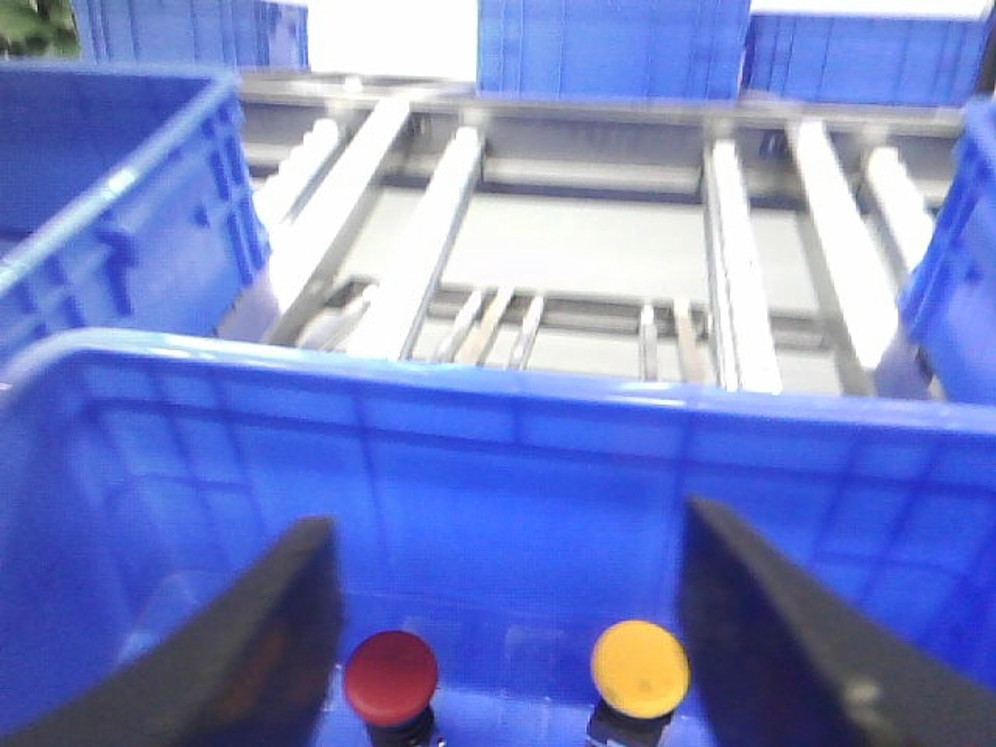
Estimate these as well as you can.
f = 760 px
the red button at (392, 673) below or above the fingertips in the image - below
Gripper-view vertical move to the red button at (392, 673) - down
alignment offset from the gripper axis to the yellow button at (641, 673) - right: 5 cm; down: 15 cm
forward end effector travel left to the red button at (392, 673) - 15 cm
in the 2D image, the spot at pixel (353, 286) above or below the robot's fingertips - above
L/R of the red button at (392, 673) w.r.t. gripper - left
